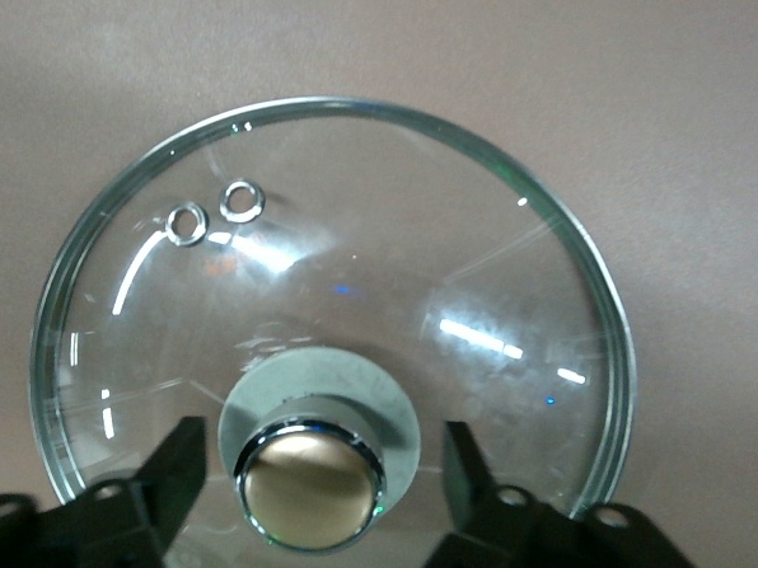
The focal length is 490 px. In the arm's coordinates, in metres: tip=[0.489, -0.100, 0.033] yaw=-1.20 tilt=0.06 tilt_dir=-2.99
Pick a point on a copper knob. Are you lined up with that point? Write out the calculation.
Copper knob: at (310, 491)
Spot straight below the gripper: (324, 454)
Gap right in the image ≈ -0.003 m
Gap up in the image ≈ -0.001 m
Image right, in the arm's axes = (cos(yaw), sin(yaw)) = (cos(-1.20), sin(-1.20)) = (0.362, -0.932)
Image up, in the arm's axes = (-sin(yaw), cos(yaw)) = (0.932, 0.362)
Move = gap right × image right + gap up × image up = -0.003 × (0.362, -0.932) + (-0.001) × (0.932, 0.362) = (-0.002, 0.002) m
Target = tip + move = (0.489, -0.100) + (-0.002, 0.002) = (0.487, -0.098) m
Length of the move = √((-0.002)² + 0.002²) = 0.003 m
Lined up (within 0.02 m)? 0.003 < 0.02, so yes
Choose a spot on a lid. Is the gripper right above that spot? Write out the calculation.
Lid: at (326, 263)
Spot straight below the gripper: (324, 454)
Gap right in the image ≈ -0.001 m
Gap up in the image ≈ 0.059 m
Image right, in the arm's axes = (cos(yaw), sin(yaw)) = (cos(-1.20), sin(-1.20)) = (0.362, -0.932)
Image up, in the arm's axes = (-sin(yaw), cos(yaw)) = (0.932, 0.362)
Move = gap right × image right + gap up × image up = -0.001 × (0.362, -0.932) + 0.059 × (0.932, 0.362) = (0.055, 0.022) m
Target = tip + move = (0.489, -0.100) + (0.055, 0.022) = (0.544, -0.078) m
Length of the move = √(0.055² + 0.022²) = 0.059 m
Lined up (within 0.02 m)? 0.059 ≥ 0.02, so no
